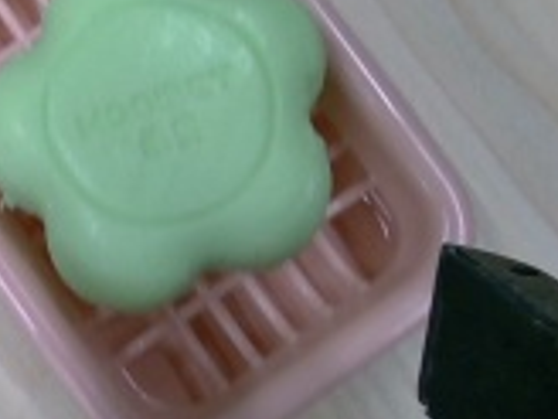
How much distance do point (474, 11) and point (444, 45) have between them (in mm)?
11

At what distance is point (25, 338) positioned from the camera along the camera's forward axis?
0.16 m

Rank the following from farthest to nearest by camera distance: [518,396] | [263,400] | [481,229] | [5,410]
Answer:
[481,229], [5,410], [263,400], [518,396]

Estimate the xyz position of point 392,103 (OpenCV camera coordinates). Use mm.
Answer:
(21, -20, 153)

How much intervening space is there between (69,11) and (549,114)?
4.63 inches

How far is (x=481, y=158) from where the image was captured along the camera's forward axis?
187 mm

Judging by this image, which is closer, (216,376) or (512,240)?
(216,376)

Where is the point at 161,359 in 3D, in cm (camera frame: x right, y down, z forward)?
(-2.4, 3.1, 14.9)

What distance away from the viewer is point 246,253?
0.13m

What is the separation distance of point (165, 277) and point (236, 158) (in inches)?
0.91

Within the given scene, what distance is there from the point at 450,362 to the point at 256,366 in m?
0.06

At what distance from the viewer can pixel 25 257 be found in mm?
137

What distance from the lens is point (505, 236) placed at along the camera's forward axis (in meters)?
0.19

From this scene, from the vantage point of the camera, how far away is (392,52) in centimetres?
18.6

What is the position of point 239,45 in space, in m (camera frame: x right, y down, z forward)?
(-0.007, -0.027, 0.127)

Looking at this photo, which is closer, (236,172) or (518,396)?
(518,396)

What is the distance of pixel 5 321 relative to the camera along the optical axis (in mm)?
164

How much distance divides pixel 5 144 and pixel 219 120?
0.04 meters

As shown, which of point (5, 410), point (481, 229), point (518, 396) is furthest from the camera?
point (481, 229)

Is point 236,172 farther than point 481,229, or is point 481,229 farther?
point 481,229

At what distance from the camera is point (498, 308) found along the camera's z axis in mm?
89

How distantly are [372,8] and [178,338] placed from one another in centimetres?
9.2

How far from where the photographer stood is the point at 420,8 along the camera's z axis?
7.42 inches
